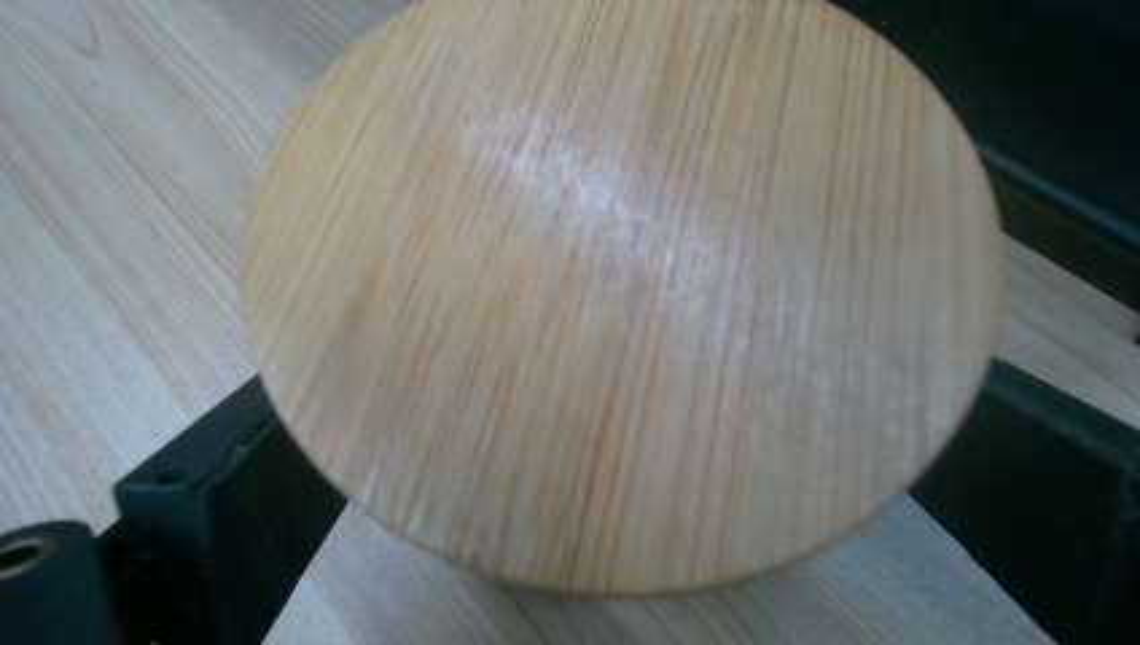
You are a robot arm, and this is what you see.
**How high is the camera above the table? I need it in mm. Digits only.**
129

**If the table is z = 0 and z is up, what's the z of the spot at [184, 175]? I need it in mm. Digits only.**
0

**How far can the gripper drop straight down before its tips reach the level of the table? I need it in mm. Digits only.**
24

